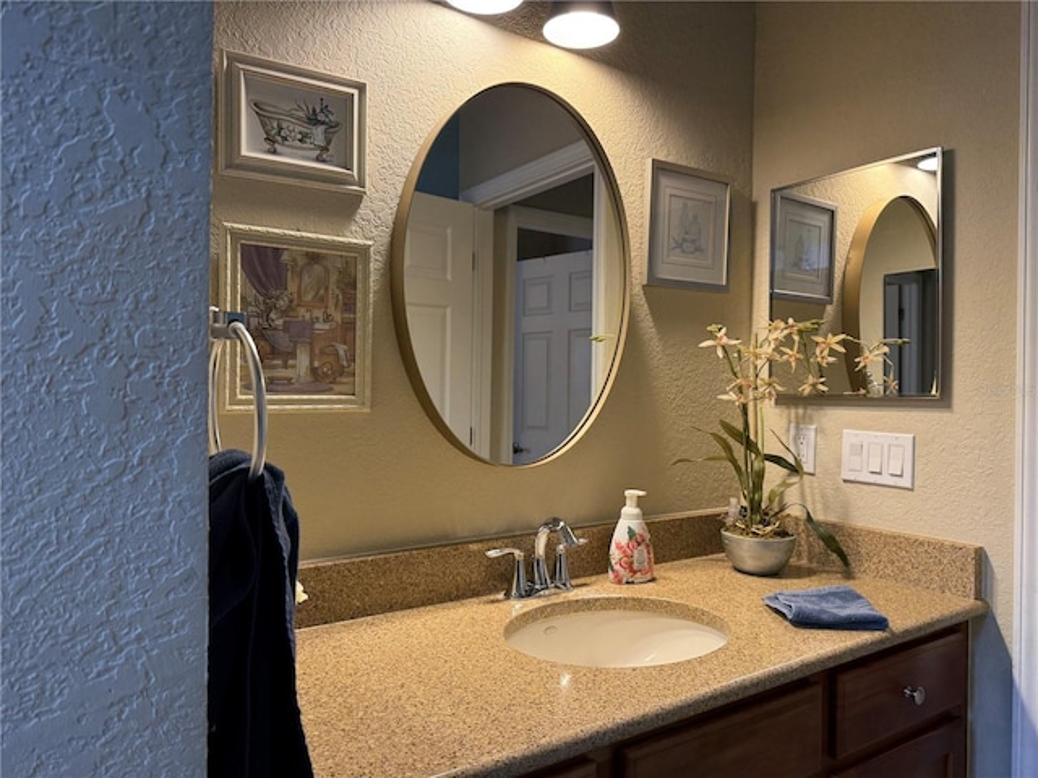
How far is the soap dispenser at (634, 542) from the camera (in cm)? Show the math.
Edge pixels: (631, 489), (631, 583)
Physical span ≈ 19.2 cm
Span in pixels = 583 - 489 = 94 px
Focal length ≈ 750 px
Depth = focal length · physical span / span in pixels = 750 · 19.2 / 94 = 153.2 cm
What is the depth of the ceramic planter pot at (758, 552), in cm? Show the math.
Edge pixels: (721, 541), (795, 547)
Physical span ≈ 15.6 cm
Span in pixels = √((795 - 721)² + (547 - 541)²) = 74 px
Depth = focal length · physical span / span in pixels = 750 · 15.6 / 74 = 158.1 cm
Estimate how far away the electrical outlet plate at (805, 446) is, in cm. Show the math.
Edge pixels: (807, 424), (806, 473)
Physical span ≈ 11.7 cm
Span in pixels = √((807 - 806)² + (473 - 424)²) = 49 px
Depth = focal length · physical span / span in pixels = 750 · 11.7 / 49 = 179.1 cm
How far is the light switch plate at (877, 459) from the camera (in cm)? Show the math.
Edge pixels: (841, 459), (914, 459)
Physical span ≈ 15.7 cm
Span in pixels = 914 - 841 = 73 px
Depth = focal length · physical span / span in pixels = 750 · 15.7 / 73 = 161.3 cm
